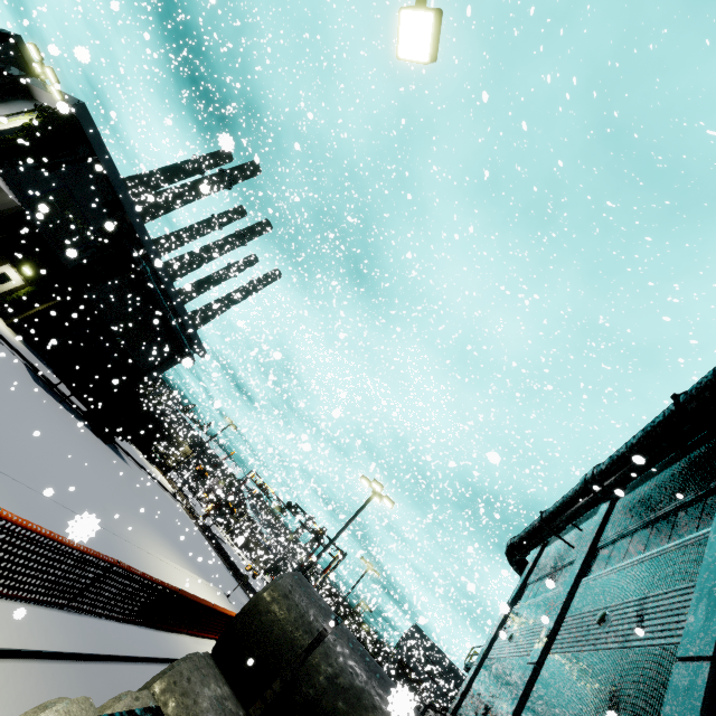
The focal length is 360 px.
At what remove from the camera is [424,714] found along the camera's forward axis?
74.1 ft

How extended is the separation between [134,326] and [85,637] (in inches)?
1143

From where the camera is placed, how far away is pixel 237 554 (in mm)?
63812

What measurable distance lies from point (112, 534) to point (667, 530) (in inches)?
707

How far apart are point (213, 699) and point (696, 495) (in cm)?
1263

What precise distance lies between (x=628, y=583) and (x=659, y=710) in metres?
4.45

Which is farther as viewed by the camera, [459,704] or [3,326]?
[3,326]

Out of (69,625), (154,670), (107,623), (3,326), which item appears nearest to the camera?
(69,625)

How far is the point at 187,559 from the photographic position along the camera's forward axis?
22.4 m

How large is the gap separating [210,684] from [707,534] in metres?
11.0

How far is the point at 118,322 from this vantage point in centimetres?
2983

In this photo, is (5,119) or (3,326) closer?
(5,119)

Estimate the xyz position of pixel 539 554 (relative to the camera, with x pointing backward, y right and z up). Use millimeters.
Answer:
(-21281, 10807, -11671)

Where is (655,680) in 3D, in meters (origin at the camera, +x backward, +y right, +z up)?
(-7.13, 5.92, -6.43)

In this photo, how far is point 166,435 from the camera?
30312 millimetres

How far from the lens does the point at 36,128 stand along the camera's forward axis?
2005cm

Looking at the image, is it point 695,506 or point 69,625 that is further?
point 695,506

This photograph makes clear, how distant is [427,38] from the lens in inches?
226

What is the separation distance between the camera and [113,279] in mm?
27234

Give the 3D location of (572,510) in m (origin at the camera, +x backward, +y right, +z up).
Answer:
(-15.30, 9.16, -6.53)

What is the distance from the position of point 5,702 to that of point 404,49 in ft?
37.1

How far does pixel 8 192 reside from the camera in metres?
23.2

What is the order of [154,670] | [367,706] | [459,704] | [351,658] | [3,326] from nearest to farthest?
[367,706], [351,658], [154,670], [459,704], [3,326]
